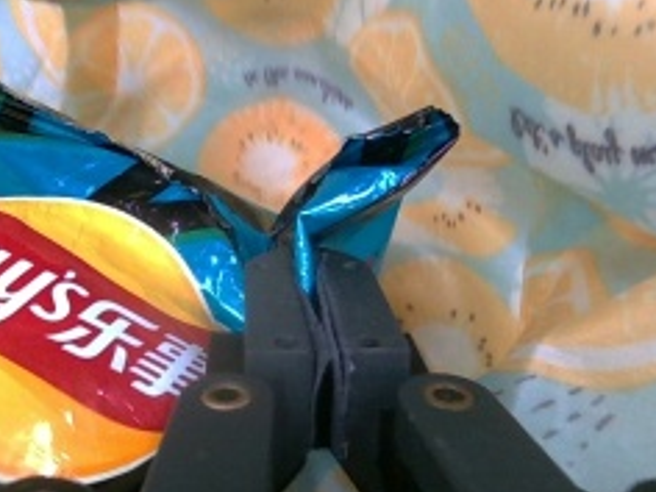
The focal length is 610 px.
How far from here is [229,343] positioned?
0.287ft

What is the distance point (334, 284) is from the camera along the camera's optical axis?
0.093 metres

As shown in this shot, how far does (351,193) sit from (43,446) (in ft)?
0.194

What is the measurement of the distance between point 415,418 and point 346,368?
1.3cm

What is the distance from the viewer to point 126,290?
0.091m

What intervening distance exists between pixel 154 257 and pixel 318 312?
27 millimetres

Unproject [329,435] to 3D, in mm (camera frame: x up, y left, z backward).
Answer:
(-27, 0, -86)

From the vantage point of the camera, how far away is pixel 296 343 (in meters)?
0.079

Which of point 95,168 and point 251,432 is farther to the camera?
point 95,168

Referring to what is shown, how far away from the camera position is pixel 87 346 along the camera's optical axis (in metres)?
0.102

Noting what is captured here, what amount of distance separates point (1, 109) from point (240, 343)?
0.064 metres

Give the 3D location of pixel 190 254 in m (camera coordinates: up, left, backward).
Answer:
(-0.001, 0.022, -0.096)

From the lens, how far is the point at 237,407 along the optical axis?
0.067 m

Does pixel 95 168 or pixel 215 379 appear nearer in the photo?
pixel 215 379

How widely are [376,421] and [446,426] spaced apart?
0.051ft

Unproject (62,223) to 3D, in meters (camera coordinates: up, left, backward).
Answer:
(0.004, 0.045, -0.097)

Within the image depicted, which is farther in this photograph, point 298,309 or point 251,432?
point 298,309

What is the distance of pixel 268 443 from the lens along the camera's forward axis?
0.062 metres

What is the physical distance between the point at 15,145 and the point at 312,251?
0.056m

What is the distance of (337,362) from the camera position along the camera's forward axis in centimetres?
8.0

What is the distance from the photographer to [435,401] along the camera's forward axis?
71 millimetres
